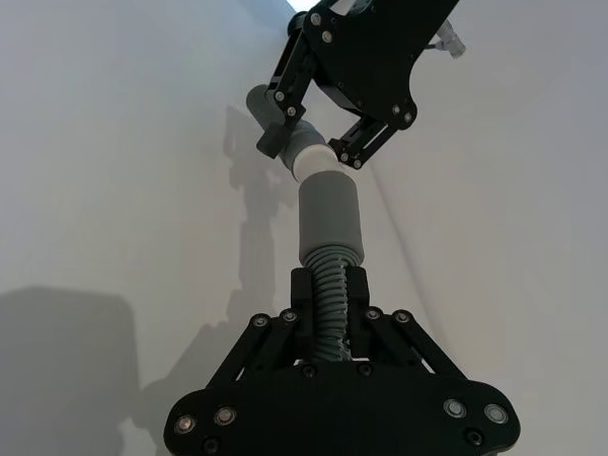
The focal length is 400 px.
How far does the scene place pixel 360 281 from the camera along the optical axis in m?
0.16

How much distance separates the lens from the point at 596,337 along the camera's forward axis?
1.394ft

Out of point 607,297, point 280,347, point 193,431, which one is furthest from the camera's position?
point 607,297

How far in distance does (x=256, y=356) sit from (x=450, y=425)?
0.07 metres

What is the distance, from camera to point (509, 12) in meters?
0.56

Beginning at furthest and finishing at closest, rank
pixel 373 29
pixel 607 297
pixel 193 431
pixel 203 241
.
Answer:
1. pixel 607 297
2. pixel 203 241
3. pixel 373 29
4. pixel 193 431

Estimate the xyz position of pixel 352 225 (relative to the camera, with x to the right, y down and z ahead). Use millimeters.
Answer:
(22, -1, 180)

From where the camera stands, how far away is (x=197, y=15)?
0.39m

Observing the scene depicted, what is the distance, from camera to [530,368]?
45.9 centimetres

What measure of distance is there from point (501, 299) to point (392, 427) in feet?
1.50

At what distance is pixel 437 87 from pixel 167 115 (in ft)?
1.53

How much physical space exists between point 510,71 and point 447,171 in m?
0.16

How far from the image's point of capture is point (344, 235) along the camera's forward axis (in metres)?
0.17

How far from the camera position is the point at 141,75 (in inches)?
11.72

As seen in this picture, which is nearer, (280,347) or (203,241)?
(280,347)

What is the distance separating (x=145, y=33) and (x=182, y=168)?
128 mm

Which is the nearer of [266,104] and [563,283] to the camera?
[266,104]

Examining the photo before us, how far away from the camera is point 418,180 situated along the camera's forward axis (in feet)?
2.01

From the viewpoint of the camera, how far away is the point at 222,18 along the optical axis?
422 millimetres

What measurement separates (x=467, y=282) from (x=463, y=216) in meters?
0.09

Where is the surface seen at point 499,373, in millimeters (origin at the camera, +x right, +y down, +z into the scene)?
(240, 179, 478)

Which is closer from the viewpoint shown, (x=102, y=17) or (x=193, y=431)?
(x=193, y=431)

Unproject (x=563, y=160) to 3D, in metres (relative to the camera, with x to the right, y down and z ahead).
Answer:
(0.324, -0.084, 0.486)
